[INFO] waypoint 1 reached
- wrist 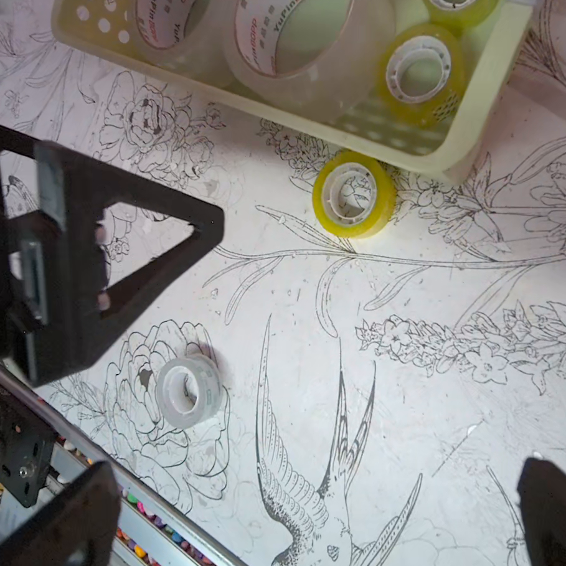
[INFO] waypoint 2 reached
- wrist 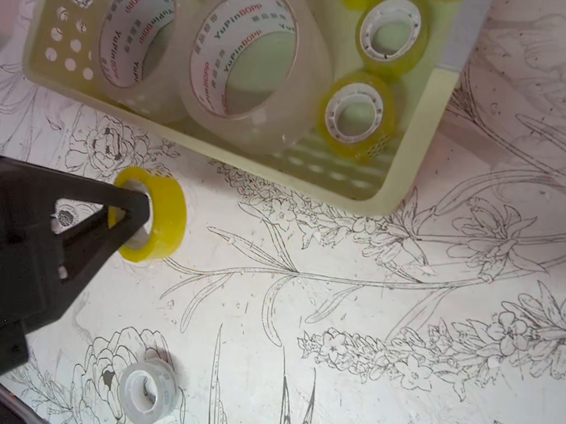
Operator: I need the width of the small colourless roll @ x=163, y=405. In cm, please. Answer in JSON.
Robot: {"estimate_cm": 5.0}
